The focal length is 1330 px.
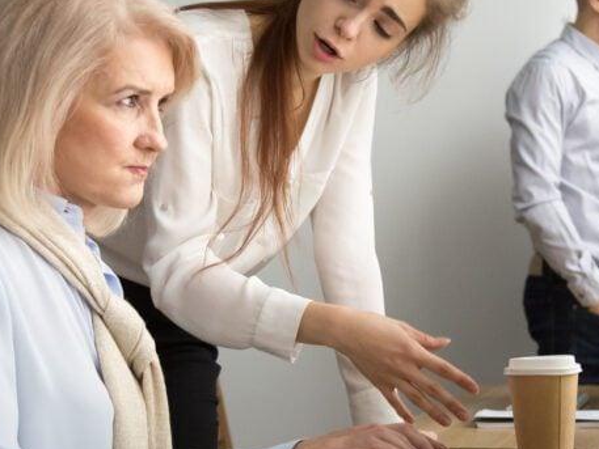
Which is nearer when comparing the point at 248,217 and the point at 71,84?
the point at 71,84

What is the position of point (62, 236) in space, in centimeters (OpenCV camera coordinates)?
(-23, 1, 128)

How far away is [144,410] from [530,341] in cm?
298

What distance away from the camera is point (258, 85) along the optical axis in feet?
6.35

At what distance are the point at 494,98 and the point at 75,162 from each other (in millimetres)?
2967

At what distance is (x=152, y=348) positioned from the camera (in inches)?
53.4

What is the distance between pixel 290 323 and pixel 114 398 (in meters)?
0.40

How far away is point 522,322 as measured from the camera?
13.7 ft

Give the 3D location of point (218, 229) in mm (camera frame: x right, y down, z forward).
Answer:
(-116, 7, 1897)

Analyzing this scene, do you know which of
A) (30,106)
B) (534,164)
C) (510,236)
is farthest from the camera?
(510,236)

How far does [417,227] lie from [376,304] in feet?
7.09

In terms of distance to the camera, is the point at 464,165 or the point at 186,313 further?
the point at 464,165

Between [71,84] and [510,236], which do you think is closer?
[71,84]

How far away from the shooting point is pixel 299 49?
1.95m

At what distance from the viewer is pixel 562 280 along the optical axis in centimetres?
349

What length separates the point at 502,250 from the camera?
4.16m

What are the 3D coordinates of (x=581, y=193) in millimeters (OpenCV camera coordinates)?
(763, -85, 3586)

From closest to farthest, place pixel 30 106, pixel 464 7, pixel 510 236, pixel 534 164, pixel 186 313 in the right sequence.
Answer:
pixel 30 106
pixel 186 313
pixel 464 7
pixel 534 164
pixel 510 236

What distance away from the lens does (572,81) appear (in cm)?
354

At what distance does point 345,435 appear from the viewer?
3.83 ft

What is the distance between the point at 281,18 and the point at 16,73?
2.65 feet

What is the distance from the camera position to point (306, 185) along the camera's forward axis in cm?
205

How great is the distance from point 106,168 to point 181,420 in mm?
612
